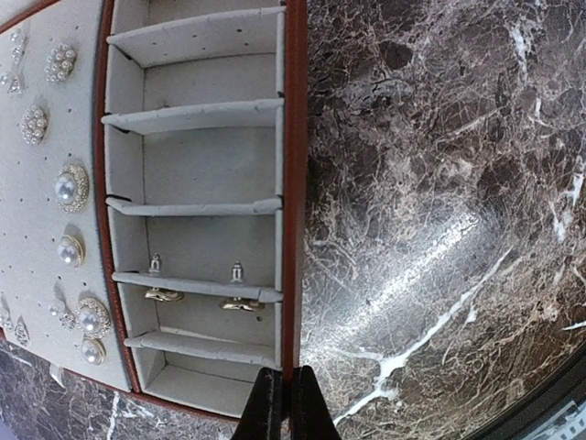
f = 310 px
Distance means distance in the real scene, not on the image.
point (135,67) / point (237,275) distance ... 0.08 m
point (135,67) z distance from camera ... 0.09 m
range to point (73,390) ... 0.25 m
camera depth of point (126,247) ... 0.09 m
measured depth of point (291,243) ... 0.07 m
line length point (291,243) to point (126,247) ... 0.05 m
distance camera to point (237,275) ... 0.09 m
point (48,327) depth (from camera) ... 0.10 m
